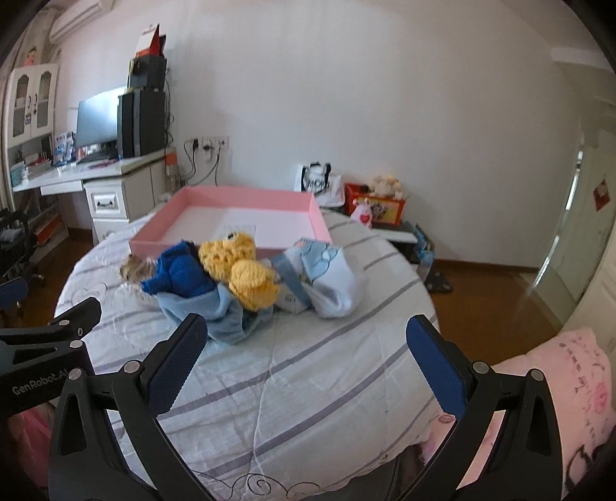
pixel 322,273 or pixel 434,199 nearer to camera
=> Pixel 322,273.
What's the range from the camera to pixel 399,133?
=> 4.4 feet.
What's the depth to pixel 237,121?
=> 4.2 feet.
Give the 3D distance separating pixel 224,145 and pixel 322,273.
=> 4.6 feet.
